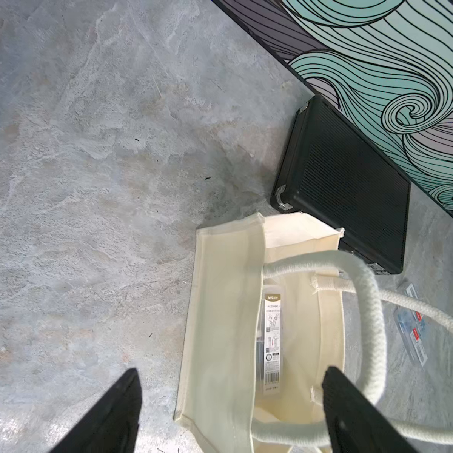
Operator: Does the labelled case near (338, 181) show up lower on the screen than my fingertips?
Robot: no
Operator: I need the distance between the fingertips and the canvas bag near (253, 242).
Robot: 16.4 centimeters
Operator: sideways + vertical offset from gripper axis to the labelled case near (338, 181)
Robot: 19.1 centimeters to the right, 4.4 centimeters down
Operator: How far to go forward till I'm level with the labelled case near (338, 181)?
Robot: 38.1 centimeters
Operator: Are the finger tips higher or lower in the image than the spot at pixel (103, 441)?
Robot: higher
